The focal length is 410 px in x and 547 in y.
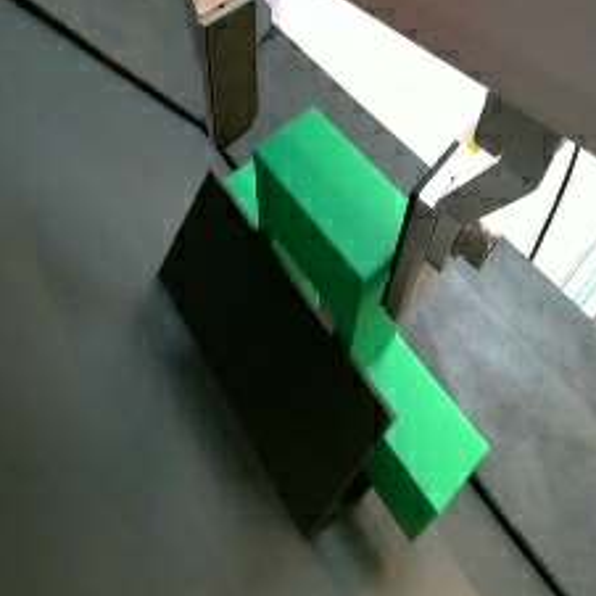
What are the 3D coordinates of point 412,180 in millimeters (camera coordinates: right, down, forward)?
(136, -105, 494)

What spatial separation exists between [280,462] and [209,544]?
45 mm

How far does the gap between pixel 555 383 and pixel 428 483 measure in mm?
289

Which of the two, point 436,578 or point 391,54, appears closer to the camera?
point 436,578

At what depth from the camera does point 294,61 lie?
601 millimetres

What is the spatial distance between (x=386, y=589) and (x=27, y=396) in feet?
0.467

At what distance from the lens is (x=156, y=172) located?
1.000 ft

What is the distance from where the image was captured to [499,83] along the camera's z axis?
0.061 metres

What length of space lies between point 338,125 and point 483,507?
0.367 metres

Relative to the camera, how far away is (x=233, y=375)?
0.583ft

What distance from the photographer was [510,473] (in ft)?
1.119

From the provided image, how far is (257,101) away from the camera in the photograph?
15.9cm

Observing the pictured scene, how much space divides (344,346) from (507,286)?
34.0 cm

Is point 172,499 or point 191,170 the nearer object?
point 172,499

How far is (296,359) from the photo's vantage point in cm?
16.3

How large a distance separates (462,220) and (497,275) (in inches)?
14.80

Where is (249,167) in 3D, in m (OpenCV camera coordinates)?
(-0.027, -0.055, 0.230)

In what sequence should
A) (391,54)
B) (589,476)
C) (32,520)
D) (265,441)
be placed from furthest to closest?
(391,54) > (589,476) > (265,441) > (32,520)

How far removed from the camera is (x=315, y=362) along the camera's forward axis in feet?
0.520

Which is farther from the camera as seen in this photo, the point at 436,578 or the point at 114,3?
the point at 114,3

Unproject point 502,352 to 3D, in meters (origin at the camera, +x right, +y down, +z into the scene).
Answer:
(0.191, 0.038, 0.393)

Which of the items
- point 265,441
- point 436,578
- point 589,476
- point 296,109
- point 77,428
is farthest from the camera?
point 296,109

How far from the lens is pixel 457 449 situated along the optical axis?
16.4 cm
